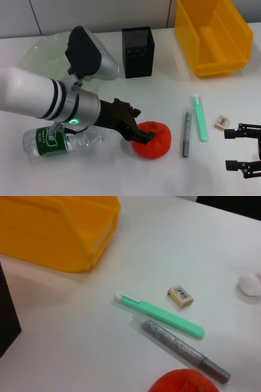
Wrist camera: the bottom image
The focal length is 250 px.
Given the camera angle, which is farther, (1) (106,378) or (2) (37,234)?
(2) (37,234)

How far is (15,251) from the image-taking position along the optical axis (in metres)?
0.363

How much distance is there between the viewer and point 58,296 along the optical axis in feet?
1.106

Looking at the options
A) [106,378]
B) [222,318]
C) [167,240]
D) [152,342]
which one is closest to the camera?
[106,378]

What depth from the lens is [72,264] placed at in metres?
0.349

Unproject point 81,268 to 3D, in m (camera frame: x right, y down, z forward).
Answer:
(-0.065, -0.037, 0.349)

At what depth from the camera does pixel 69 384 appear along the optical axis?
10.12 inches

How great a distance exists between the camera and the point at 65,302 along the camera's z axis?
1.090 feet

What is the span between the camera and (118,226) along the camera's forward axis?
1.578ft

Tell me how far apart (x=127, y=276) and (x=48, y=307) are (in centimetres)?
12.8

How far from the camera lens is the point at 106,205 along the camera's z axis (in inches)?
15.90

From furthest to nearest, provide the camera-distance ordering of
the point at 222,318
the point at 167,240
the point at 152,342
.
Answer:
the point at 167,240, the point at 222,318, the point at 152,342

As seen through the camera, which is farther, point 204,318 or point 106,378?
point 204,318

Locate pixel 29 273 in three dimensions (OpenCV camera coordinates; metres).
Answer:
(-0.140, -0.030, 0.360)

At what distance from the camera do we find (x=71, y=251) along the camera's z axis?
1.081ft

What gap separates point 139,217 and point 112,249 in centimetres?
12.9

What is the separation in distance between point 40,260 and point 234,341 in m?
0.287

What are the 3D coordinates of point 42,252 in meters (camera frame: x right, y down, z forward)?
(-0.119, -0.059, 0.349)

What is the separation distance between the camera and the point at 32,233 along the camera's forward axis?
0.327 metres

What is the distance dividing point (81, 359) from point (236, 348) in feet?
0.628

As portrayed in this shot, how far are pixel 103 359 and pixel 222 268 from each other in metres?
0.268

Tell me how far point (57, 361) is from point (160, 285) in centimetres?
18.5

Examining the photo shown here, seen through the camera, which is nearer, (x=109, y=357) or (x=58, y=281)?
(x=109, y=357)
